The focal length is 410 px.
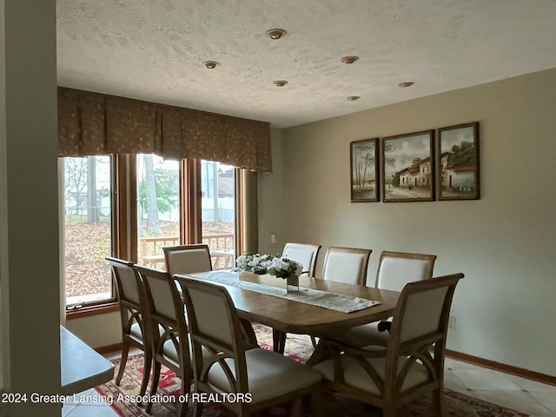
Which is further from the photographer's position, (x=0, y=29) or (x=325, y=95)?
(x=325, y=95)

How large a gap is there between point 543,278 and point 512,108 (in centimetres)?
137

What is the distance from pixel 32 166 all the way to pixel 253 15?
5.38 feet

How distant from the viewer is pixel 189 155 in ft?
13.9

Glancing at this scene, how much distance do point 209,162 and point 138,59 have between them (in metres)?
1.96

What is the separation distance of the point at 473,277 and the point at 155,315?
2.67 meters

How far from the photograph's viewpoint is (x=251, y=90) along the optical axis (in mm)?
3619

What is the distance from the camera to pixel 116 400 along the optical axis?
283cm

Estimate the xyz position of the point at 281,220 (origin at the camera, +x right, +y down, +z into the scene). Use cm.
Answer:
(5, 15, 533)

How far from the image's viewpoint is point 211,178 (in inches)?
187

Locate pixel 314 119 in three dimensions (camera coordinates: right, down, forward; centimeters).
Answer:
(43, -106, 482)

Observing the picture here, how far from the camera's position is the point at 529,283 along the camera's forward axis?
3.22 metres

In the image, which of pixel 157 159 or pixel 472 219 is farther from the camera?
pixel 157 159

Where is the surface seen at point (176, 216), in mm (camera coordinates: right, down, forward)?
(-1107, 90, 4445)

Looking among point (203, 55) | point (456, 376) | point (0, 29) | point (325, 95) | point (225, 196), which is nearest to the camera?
point (0, 29)

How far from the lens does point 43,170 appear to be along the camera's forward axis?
93 centimetres

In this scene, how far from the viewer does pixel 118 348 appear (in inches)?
153

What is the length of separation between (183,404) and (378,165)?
294cm

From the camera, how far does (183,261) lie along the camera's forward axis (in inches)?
153

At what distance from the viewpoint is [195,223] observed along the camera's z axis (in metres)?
4.52

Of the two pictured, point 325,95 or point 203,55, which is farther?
point 325,95

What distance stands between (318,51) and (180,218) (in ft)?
8.17

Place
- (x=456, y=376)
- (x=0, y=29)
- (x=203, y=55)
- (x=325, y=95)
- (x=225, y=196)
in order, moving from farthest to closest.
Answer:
(x=225, y=196) > (x=325, y=95) > (x=456, y=376) > (x=203, y=55) > (x=0, y=29)
